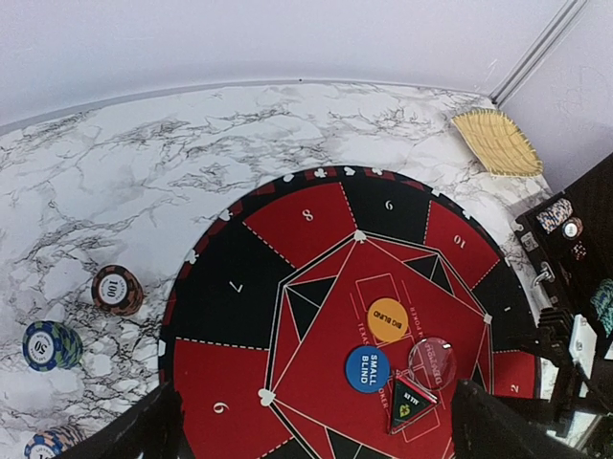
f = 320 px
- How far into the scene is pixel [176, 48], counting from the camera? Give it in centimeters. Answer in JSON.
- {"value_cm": 36.3}
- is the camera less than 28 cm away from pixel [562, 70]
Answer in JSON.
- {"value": false}
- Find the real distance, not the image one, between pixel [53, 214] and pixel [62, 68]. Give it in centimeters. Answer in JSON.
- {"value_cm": 20.5}
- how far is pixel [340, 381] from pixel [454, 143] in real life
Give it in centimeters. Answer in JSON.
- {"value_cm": 43.8}
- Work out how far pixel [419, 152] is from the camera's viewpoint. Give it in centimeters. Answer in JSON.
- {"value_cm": 47.7}
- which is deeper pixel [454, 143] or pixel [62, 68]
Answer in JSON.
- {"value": "pixel [454, 143]"}
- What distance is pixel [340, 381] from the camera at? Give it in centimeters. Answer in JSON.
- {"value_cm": 29.3}
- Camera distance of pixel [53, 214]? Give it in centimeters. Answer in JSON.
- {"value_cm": 28.5}
